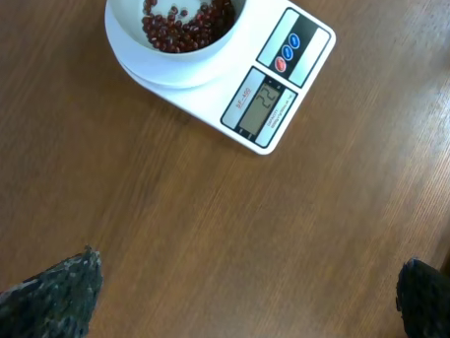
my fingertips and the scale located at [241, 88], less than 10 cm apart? Nope.
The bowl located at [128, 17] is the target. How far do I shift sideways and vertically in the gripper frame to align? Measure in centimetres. You'd move 11.6 cm to the left and 6.3 cm up.
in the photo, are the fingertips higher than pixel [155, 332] Yep.
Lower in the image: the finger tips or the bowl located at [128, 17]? The finger tips are lower in the image.
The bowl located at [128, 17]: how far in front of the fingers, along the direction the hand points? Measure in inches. The bowl located at [128, 17] is 9.8 in ahead.
